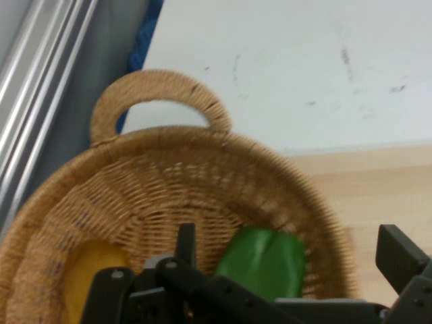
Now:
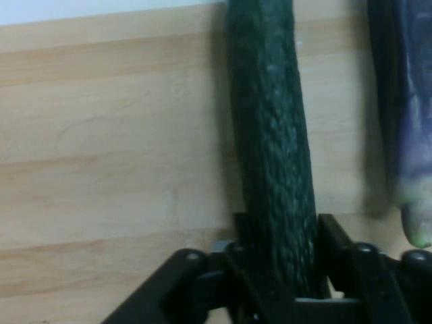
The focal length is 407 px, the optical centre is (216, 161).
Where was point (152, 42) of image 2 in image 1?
out of view
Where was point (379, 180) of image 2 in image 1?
out of view
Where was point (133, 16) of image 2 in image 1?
out of view
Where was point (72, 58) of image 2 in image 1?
[414, 174]
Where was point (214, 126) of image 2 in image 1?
out of view
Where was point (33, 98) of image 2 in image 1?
[392, 201]
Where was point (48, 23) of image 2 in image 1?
[392, 149]
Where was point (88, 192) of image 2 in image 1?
out of view
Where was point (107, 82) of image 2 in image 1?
out of view
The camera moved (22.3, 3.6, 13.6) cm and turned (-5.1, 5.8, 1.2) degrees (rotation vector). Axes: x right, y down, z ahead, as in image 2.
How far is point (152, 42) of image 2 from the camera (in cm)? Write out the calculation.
Same point in image 1: out of view, so can't triangulate
Estimated depth ≈ 24.4 cm
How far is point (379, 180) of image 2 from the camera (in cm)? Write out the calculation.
Same point in image 1: out of view, so can't triangulate
Estimated depth ≈ 22.2 cm
